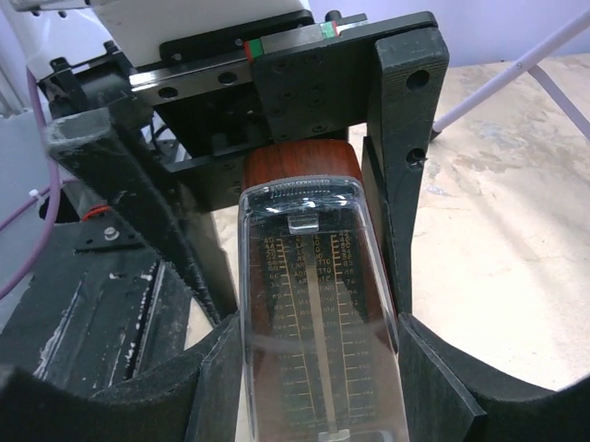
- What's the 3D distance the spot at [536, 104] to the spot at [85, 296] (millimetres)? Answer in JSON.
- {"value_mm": 597}
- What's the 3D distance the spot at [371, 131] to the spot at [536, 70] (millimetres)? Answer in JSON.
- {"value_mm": 299}
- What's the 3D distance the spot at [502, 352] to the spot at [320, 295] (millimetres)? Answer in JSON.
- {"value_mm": 221}
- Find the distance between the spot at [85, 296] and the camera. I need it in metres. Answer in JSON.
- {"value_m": 0.358}
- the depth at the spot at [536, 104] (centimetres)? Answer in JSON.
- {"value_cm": 53.6}
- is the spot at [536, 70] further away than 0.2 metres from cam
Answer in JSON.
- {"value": true}
